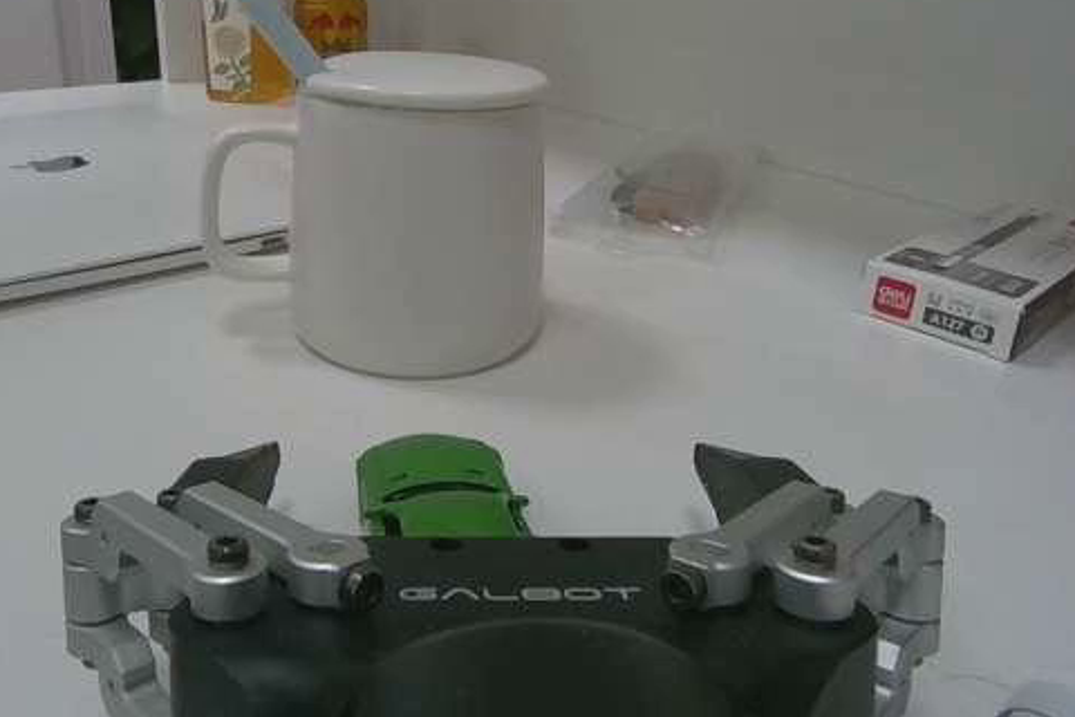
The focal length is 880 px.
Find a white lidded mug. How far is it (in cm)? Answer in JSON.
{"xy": [417, 216], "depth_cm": 27.7}
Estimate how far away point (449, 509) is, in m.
0.193
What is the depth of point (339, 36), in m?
0.751
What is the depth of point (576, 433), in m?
0.268
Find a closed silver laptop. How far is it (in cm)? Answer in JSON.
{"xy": [12, 196], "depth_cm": 43.6}
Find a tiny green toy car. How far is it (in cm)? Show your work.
Location: (440, 489)
Edges: (357, 487), (511, 487)
Apparent size = 511 - 357 = 154 px
Physical size ~ 3.7 cm
Distance = focal length * physical size / apparent size = 880 * 3.7 / 154 = 21.1 cm
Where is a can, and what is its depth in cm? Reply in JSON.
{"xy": [328, 19], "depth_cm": 74.4}
